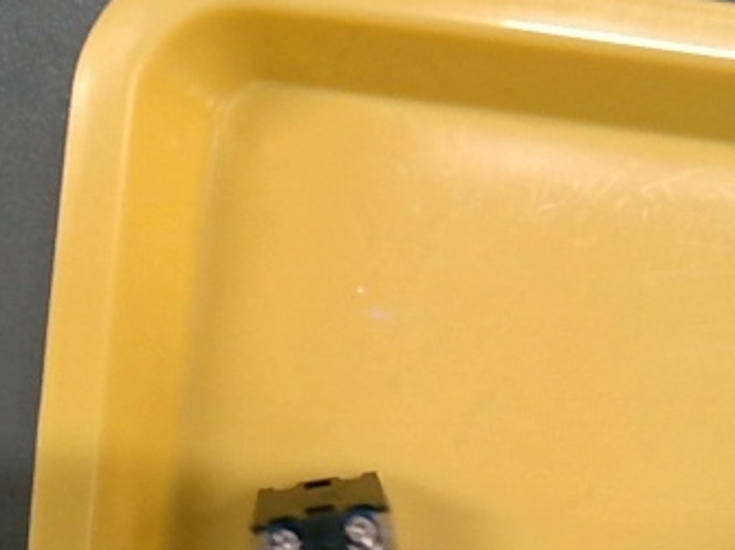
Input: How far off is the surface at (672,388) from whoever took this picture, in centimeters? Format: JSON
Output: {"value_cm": 21.0}
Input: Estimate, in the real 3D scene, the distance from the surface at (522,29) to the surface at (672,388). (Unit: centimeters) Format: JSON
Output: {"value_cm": 9.5}
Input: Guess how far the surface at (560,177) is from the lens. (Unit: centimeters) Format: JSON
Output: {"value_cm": 21.2}
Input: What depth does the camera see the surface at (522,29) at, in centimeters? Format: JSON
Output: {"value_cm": 18.5}
